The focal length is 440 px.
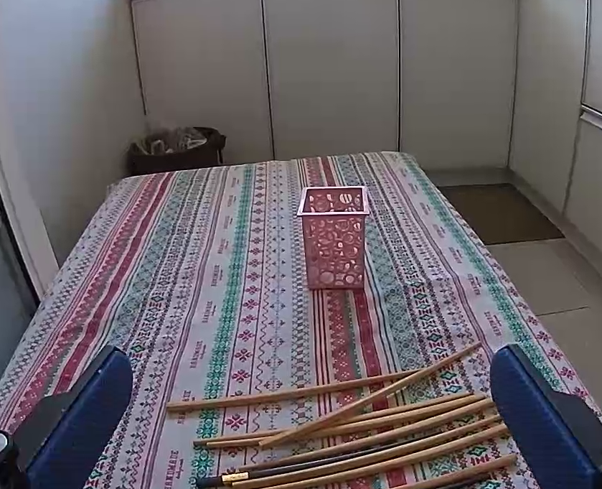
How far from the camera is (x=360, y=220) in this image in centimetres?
46.4

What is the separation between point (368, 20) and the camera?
3.788 ft

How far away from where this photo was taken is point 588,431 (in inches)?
2.69

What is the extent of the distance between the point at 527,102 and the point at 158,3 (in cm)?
115.2

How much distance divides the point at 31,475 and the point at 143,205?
0.727 m

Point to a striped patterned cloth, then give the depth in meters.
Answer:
[199,305], 0.514 meters

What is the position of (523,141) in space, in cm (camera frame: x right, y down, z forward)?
(70.6, -32.3, 125.5)

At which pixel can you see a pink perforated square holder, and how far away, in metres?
(334, 237), 0.478 metres

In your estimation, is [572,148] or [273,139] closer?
[572,148]

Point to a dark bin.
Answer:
(178, 151)

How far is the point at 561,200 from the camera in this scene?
1.078 m

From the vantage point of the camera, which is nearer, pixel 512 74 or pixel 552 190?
pixel 552 190

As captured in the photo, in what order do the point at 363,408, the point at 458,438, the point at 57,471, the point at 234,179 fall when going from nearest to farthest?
the point at 57,471 → the point at 458,438 → the point at 363,408 → the point at 234,179

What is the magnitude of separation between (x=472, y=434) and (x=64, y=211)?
79.8 centimetres

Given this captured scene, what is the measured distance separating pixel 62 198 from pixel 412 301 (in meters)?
0.677

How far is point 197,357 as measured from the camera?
0.437m

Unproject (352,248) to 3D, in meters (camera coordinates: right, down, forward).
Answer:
(0.057, 0.005, 0.486)

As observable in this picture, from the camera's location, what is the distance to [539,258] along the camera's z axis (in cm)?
106.1

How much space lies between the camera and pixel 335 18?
3.776ft

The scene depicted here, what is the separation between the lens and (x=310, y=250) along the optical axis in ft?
1.612
